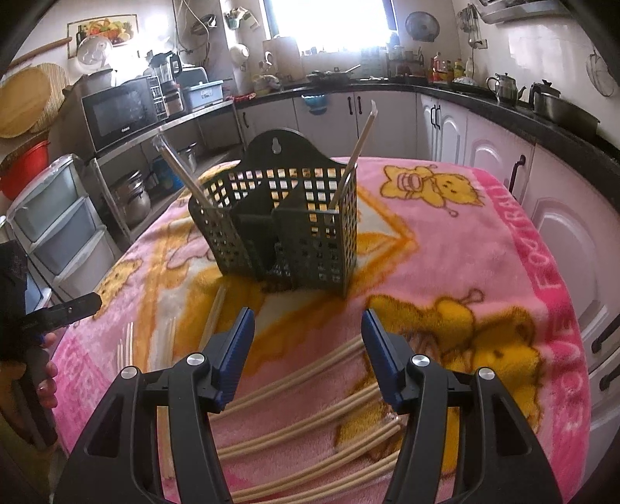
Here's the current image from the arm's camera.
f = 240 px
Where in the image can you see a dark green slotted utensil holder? (287, 229)
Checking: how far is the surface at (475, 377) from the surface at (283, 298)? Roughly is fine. 22cm
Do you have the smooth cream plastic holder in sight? nope
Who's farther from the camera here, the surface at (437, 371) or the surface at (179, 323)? the surface at (179, 323)
